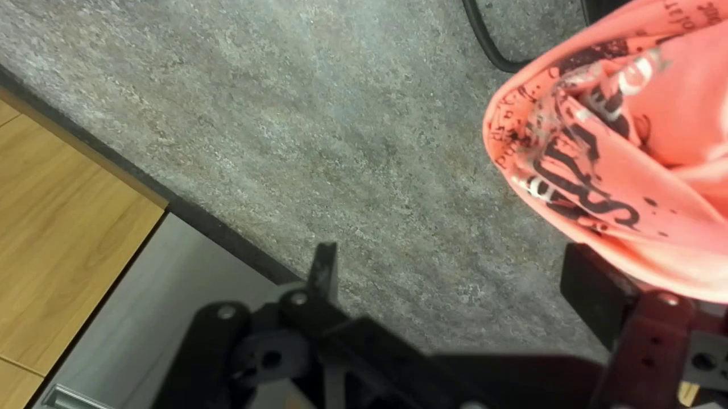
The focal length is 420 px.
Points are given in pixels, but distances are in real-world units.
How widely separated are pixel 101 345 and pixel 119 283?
176mm

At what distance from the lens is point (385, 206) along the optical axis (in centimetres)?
149.4

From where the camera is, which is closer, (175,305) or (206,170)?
(175,305)

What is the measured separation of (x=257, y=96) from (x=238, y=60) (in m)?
0.118

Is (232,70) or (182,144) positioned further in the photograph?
(182,144)

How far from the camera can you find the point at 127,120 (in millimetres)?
1371

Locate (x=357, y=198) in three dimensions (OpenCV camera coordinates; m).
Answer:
(-0.029, -0.025, 1.489)

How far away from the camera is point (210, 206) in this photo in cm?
159.4

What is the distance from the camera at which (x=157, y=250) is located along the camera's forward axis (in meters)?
1.254

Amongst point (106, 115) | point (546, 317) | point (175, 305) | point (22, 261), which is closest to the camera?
point (22, 261)

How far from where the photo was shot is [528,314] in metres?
1.753

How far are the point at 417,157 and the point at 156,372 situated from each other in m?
0.958

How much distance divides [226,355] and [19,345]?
110.8cm

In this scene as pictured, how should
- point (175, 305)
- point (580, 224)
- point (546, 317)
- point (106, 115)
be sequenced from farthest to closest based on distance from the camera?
point (546, 317), point (106, 115), point (175, 305), point (580, 224)

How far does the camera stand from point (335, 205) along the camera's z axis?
1.521 meters

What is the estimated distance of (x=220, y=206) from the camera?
5.215 feet

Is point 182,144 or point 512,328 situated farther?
point 512,328

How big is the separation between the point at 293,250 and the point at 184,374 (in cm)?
164.3

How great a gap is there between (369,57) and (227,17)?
1.317 ft

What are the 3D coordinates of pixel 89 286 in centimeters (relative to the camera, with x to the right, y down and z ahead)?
(-69.9, 20.4, 105.6)

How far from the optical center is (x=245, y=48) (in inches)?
46.82

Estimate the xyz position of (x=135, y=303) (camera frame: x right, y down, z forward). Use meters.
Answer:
(-0.618, 0.263, 1.119)

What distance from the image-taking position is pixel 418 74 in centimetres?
117.8
